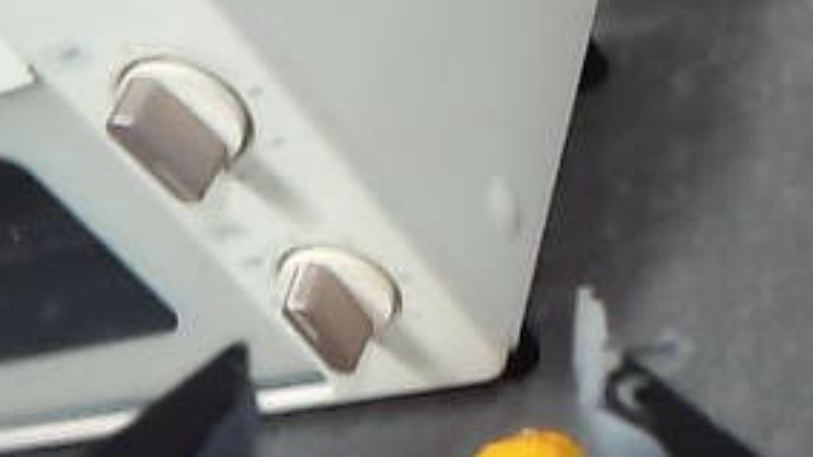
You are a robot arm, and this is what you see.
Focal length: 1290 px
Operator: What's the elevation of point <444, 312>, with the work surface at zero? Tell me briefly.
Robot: It's 2.4 inches up.
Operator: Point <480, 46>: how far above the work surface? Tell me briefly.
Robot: Its height is 3.5 inches.
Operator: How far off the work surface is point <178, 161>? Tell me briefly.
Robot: Its height is 5.9 inches.
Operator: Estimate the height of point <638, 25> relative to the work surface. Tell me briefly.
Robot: It's 0.0 inches up.
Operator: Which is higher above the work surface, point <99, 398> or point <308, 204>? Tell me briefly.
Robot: Point <308, 204> is higher.
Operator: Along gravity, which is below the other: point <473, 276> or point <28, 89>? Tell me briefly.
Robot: It's point <473, 276>.
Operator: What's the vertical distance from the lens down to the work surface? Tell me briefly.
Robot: It's 11.6 inches up.
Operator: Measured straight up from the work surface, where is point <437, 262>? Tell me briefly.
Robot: Its height is 3.1 inches.
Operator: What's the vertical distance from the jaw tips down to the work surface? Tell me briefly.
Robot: I'd estimate 8.1 inches.
